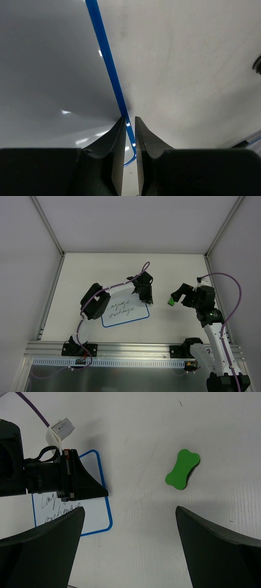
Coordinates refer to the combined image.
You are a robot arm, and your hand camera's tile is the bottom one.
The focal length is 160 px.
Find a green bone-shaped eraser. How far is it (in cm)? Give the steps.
Location: (182, 469)
Edge pixels: (173, 486), (191, 452)
Size in pixels = √((191 − 173)² + (486 − 452)²) = 38 px
Actual size ≈ 6.8 cm
Distance from the camera = focal length × actual size ÷ size in pixels = 160 × 6.8 ÷ 38 = 28.6 cm
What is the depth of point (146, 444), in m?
0.34
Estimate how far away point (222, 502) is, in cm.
26.9
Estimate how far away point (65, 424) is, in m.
0.30
